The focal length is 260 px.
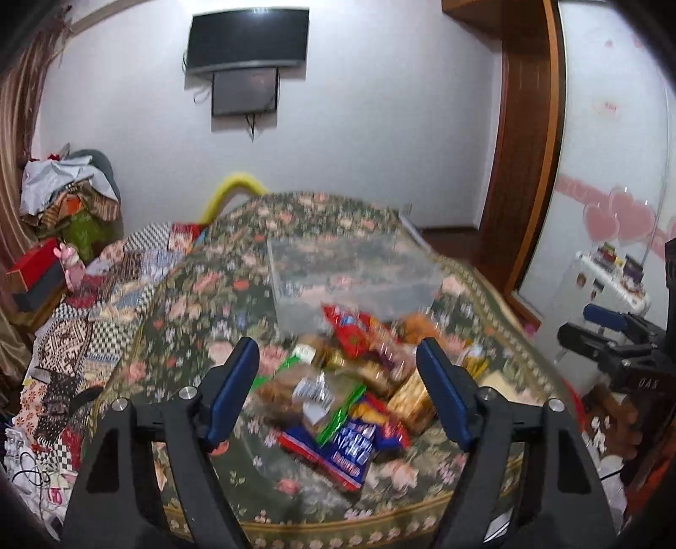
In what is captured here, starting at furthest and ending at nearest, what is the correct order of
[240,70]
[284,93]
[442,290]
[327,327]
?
[284,93]
[240,70]
[442,290]
[327,327]

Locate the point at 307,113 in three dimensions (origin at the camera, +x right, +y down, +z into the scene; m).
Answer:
(-0.201, -1.008, 1.415)

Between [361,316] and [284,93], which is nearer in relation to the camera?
[361,316]

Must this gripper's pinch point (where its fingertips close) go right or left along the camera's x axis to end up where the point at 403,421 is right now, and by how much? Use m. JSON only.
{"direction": "right", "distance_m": 0.060}

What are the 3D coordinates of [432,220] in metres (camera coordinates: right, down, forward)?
(0.830, -0.465, 2.183)

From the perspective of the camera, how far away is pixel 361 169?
1.74m

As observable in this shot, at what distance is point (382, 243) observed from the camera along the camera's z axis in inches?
19.48

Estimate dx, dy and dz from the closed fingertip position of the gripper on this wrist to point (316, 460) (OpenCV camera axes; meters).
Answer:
(-0.020, 0.127, 0.051)

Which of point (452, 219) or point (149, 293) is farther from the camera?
point (452, 219)

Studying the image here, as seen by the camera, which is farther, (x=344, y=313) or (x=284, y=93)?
(x=284, y=93)

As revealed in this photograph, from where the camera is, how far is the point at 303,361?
0.838 ft

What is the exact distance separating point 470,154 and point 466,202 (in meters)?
0.46

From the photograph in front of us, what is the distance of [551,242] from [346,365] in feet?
4.50

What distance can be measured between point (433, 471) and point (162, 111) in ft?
6.23

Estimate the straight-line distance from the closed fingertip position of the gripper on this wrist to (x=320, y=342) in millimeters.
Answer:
191

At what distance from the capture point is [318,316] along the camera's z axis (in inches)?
13.54

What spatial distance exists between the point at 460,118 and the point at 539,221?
1.19 meters

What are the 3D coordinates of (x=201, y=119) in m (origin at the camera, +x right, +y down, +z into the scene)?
(-0.840, -0.933, 1.219)

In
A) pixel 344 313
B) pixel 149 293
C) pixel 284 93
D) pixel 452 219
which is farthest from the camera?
pixel 452 219

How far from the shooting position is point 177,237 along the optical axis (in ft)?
3.10

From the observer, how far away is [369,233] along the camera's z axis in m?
0.79

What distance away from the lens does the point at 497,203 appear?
1966 millimetres

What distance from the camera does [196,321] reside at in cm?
36.5

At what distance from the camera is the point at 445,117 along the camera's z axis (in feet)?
5.49

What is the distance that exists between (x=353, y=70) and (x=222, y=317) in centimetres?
171.6

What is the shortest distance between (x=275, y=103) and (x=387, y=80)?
797 millimetres

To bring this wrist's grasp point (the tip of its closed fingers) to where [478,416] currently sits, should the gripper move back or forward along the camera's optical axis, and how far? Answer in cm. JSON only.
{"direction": "back", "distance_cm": 6.7}
